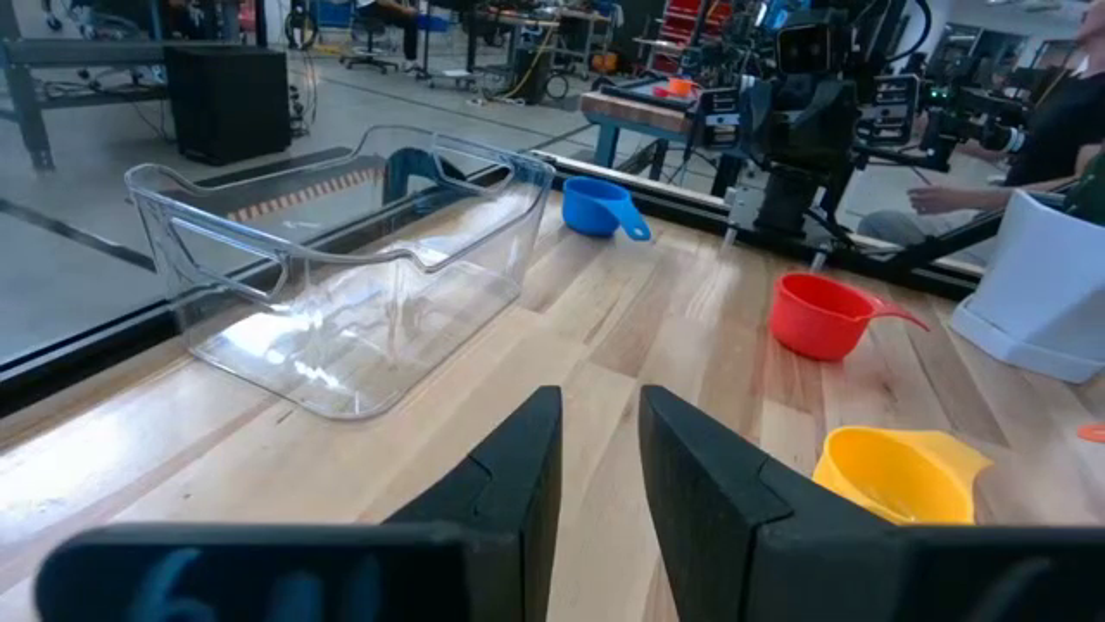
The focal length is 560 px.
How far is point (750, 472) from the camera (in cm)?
7.0
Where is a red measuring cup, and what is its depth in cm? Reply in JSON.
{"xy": [822, 311], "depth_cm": 44.2}
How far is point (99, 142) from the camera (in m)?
3.045
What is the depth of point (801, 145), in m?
0.476
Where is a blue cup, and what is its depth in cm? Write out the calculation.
Location: (599, 209)
Edges: (563, 204), (636, 210)
Apparent size = √((636 − 563)² + (210 − 204)²) = 73 px
Real size ≈ 8.3 cm
Distance from the camera = focal length × real size ÷ apparent size = 560 × 8.3 ÷ 73 = 63.7 cm
